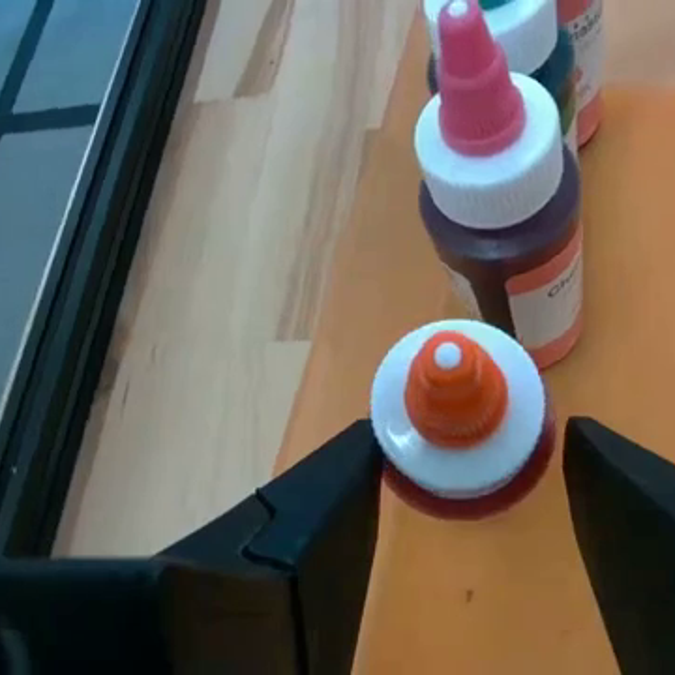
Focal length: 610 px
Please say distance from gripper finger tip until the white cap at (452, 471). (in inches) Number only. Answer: 0.9
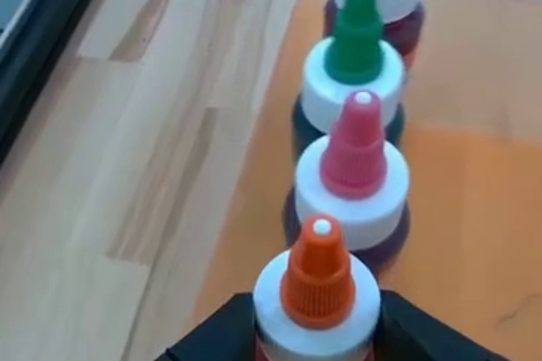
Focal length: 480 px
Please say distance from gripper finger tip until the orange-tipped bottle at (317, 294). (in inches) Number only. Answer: 0.8
